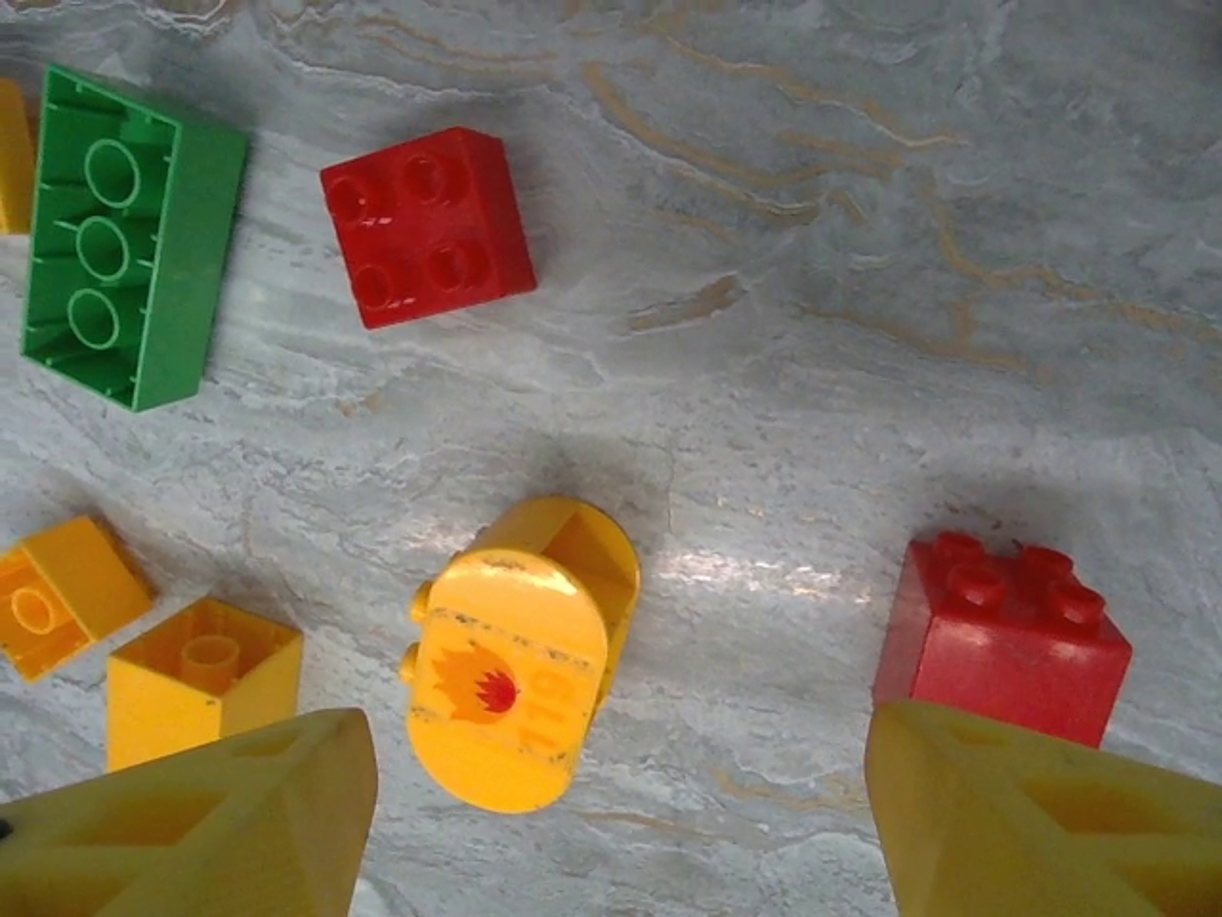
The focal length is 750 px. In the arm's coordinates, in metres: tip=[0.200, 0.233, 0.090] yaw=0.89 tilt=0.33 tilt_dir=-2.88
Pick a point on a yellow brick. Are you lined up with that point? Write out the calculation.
Yellow brick: at (214, 673)
Going straight down, the gripper lands at: (710, 535)
Offset right in the picture ~ -0.115 m
Offset up in the picture ~ -0.036 m
Picture right, in the arm's axes = (cos(yaw), sin(yaw)) = (cos(0.89), sin(0.89)) = (0.629, 0.777)
Picture up, in the arm's axes = (-sin(yaw), cos(yaw)) = (-0.777, 0.629)
Move = offset right * picture right + offset up * picture up = -0.115 * (0.629, 0.777) + (-0.036) * (-0.777, 0.629) = (-0.044, -0.112) m
New position = tip + move = (0.200, 0.233) + (-0.044, -0.112) = (0.156, 0.121) m
Distance to move = sqrt((-0.044)**2 + (-0.112)**2) = 0.120 m
Lined up (within 0.02 m)? 0.120 >= 0.02, so no
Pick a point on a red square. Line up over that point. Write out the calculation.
Red square: at (426, 220)
Going straight down, the gripper lands at: (710, 535)
Offset right in the picture ~ -0.051 m
Offset up in the picture ~ 0.067 m
Picture right, in the arm's axes = (cos(yaw), sin(yaw)) = (cos(0.89), sin(0.89)) = (0.629, 0.777)
Picture up, in the arm's axes = (-sin(yaw), cos(yaw)) = (-0.777, 0.629)
Move = offset right * picture right + offset up * picture up = -0.051 * (0.629, 0.777) + 0.067 * (-0.777, 0.629) = (-0.084, 0.003) m
New position = tip + move = (0.200, 0.233) + (-0.084, 0.003) = (0.116, 0.236) m
Distance to move = sqrt((-0.084)**2 + 0.003**2) = 0.084 m
Lined up already (within 0.02 m)? 0.084 >= 0.02, so no
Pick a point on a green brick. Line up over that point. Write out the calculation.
Green brick: at (138, 172)
Going straight down, the gripper lands at: (710, 535)
Offset right in the picture ~ -0.112 m
Offset up in the picture ~ 0.078 m
Picture right, in the arm's axes = (cos(yaw), sin(yaw)) = (cos(0.89), sin(0.89)) = (0.629, 0.777)
Picture up, in the arm's axes = (-sin(yaw), cos(yaw)) = (-0.777, 0.629)
Move = offset right * picture right + offset up * picture up = -0.112 * (0.629, 0.777) + 0.078 * (-0.777, 0.629) = (-0.131, -0.038) m
New position = tip + move = (0.200, 0.233) + (-0.131, -0.038) = (0.069, 0.195) m
Distance to move = sqrt((-0.131)**2 + (-0.038)**2) = 0.136 m
Lined up already (within 0.02 m)? 0.136 >= 0.02, so no
